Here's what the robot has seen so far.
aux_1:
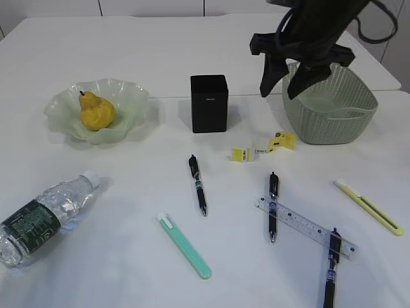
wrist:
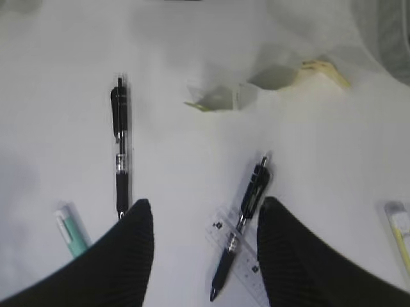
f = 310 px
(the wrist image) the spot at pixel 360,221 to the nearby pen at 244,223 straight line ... 10 cm
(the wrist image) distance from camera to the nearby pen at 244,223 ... 29 cm
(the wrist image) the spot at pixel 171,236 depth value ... 32 cm
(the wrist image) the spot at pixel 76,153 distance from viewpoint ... 34 cm
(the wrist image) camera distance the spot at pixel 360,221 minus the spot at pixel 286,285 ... 19 cm
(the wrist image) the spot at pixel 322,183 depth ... 28 cm
